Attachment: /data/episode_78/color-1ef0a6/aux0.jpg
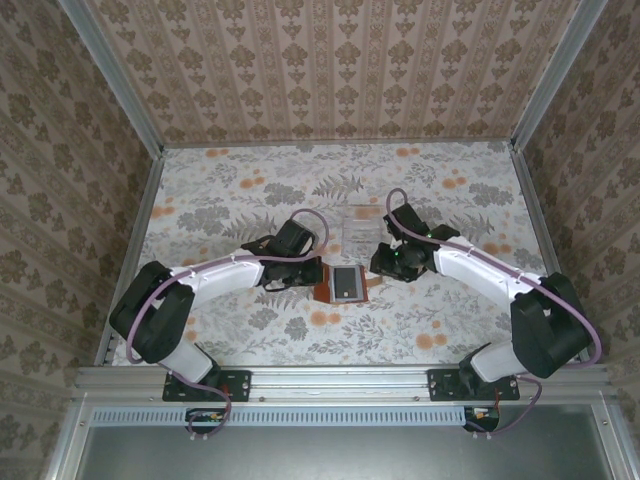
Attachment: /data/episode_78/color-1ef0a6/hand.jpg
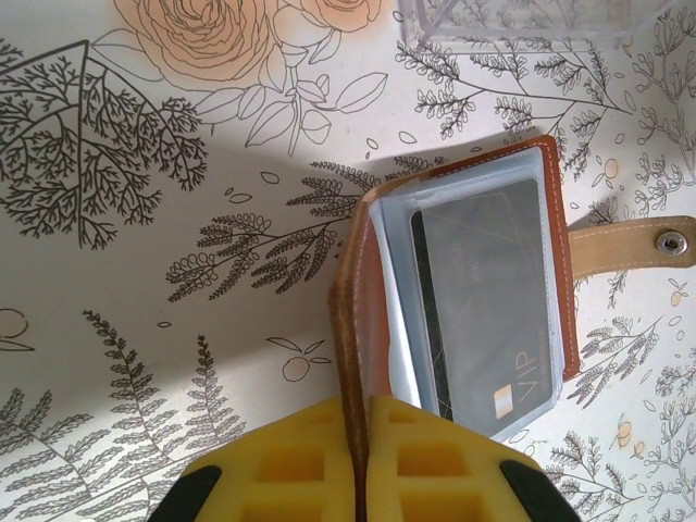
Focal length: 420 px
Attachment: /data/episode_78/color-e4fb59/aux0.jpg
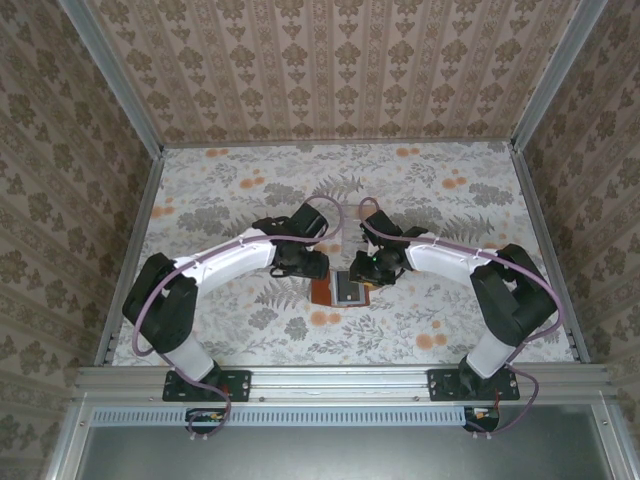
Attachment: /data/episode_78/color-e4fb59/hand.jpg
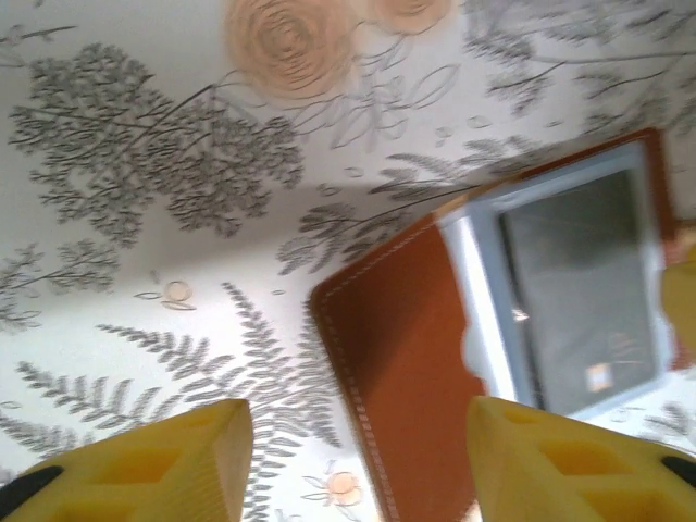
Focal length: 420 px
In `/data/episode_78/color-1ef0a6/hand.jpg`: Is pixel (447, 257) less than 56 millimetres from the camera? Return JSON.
{"answer": false}
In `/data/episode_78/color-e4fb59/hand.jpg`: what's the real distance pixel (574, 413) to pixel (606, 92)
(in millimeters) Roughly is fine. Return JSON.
{"answer_mm": 122}
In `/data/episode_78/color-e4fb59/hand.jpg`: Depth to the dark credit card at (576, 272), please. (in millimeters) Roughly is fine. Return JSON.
{"answer_mm": 150}
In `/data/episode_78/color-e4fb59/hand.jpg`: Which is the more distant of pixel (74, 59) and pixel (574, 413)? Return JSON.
{"answer": "pixel (574, 413)"}
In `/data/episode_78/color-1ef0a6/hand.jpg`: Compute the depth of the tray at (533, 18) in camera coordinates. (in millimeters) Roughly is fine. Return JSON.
{"answer_mm": 153}
